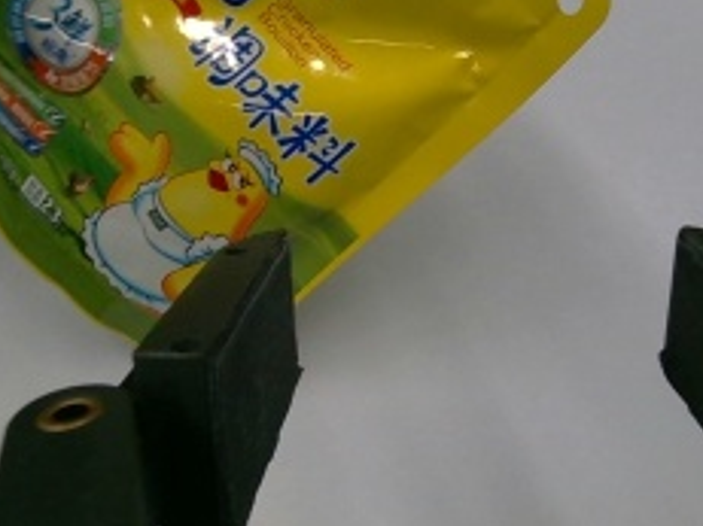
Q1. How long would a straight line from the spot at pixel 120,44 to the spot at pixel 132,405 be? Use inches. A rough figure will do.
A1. ~7 inches

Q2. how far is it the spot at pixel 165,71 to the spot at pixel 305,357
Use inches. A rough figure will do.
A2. ~4 inches

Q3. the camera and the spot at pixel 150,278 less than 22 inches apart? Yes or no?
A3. yes

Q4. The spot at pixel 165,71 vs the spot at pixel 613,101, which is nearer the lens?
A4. the spot at pixel 165,71

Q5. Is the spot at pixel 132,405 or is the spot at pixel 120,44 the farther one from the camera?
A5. the spot at pixel 120,44

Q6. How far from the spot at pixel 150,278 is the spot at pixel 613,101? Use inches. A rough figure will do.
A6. ~9 inches

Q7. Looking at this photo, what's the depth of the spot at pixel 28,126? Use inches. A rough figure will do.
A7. ~9 inches

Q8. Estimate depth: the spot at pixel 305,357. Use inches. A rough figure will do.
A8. ~10 inches

